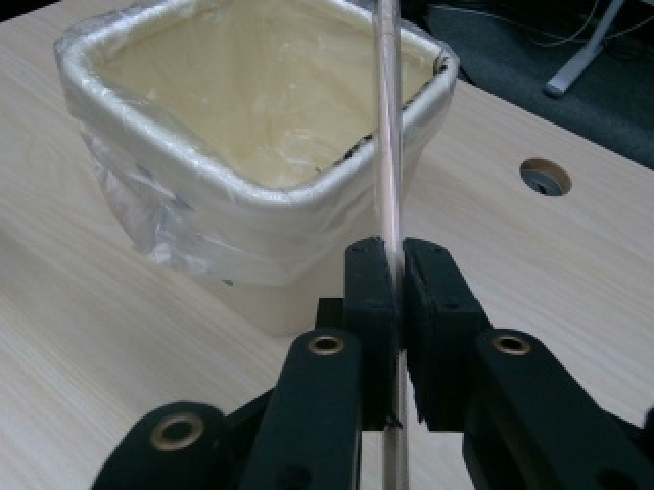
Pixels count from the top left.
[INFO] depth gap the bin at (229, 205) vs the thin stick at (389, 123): 6.4 centimeters
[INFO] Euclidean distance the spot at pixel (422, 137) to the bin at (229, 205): 10.5 centimeters
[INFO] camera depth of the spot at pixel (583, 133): 123.6 centimeters
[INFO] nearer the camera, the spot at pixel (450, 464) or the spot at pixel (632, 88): The spot at pixel (450, 464)
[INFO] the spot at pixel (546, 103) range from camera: 130.4 centimeters
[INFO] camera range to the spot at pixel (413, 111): 21.0 centimeters
